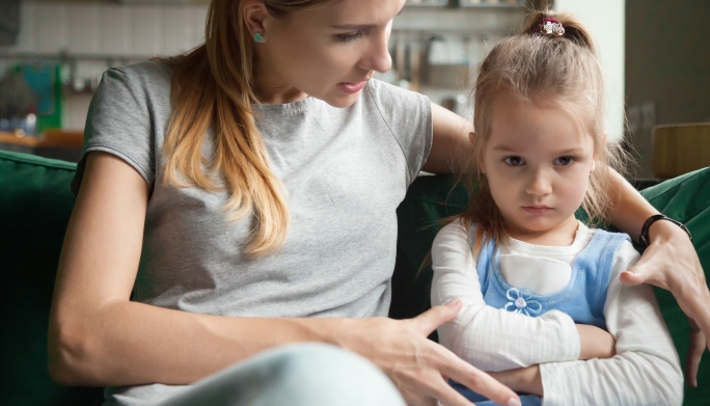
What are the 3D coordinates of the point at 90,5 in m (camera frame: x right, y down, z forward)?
(-1.98, -1.48, 4.94)

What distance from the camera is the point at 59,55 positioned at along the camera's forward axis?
16.2 feet

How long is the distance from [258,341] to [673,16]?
257cm

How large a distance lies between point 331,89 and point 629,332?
565mm

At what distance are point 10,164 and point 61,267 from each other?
507 mm

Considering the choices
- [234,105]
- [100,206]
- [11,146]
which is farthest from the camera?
[11,146]

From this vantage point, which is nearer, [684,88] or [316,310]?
[316,310]

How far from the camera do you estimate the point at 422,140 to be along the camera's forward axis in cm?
122

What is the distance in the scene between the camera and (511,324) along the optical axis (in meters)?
0.90

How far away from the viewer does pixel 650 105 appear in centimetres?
297

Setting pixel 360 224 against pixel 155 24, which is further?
pixel 155 24

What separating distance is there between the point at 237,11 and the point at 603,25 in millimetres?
3480

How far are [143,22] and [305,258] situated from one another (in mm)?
4427

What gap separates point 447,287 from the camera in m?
0.98

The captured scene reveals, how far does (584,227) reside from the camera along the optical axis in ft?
3.50

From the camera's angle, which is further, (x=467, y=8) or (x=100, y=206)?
(x=467, y=8)

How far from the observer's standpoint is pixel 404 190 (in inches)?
47.8

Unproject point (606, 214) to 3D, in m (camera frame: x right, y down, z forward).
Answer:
(0.44, 0.02, 1.15)

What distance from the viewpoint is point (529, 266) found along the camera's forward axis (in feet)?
3.26

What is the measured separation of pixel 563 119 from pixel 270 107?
1.55ft

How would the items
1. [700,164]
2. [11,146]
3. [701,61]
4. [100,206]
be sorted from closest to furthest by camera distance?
[100,206]
[700,164]
[701,61]
[11,146]

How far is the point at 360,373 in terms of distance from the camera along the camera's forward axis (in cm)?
47

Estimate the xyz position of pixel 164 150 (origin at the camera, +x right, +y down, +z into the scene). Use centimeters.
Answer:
(-28, -8, 97)
